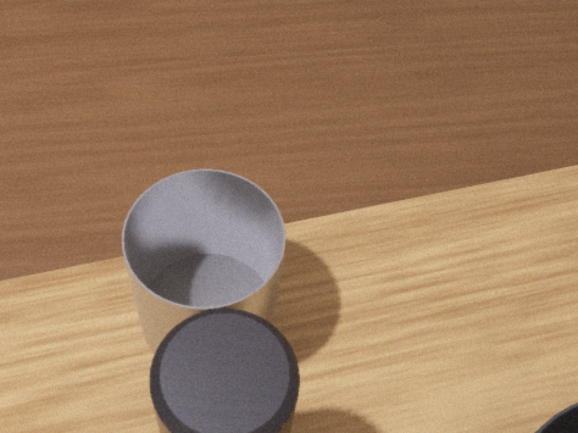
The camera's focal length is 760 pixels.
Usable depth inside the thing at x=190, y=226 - 8.0 centimeters
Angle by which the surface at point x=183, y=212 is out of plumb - 0°
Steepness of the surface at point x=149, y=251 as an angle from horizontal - 89°
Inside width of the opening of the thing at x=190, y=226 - 7.4 centimeters
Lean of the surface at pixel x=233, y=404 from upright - 90°
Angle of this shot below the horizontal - 57°
